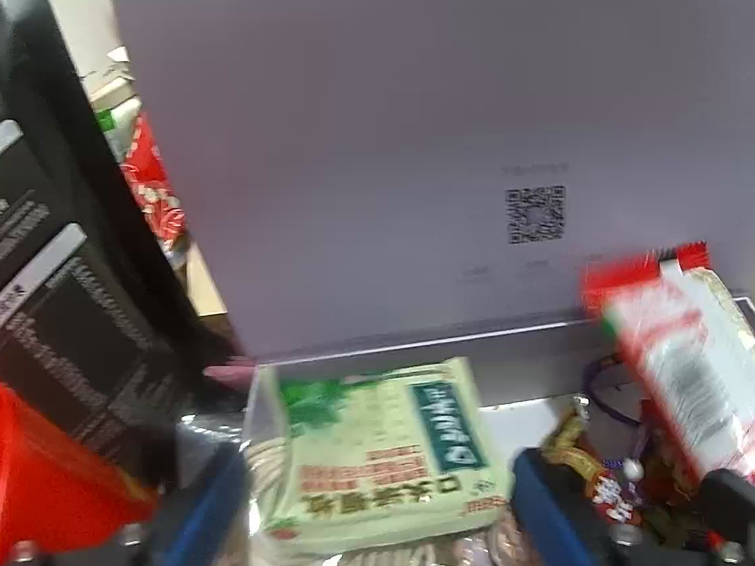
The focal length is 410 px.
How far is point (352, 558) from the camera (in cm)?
10.4
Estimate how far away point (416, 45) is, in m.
0.09
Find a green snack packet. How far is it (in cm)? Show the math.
Location: (385, 457)
Edge pixels: (282, 470), (488, 443)
Size in the image = sqrt((488 - 282)^2 + (470 - 443)^2) = 208 px
True size ≈ 6.2 cm
Distance from the camera = focal length * true size / size in the image = 410 * 6.2 / 208 = 12.2 cm
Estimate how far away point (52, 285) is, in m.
0.12
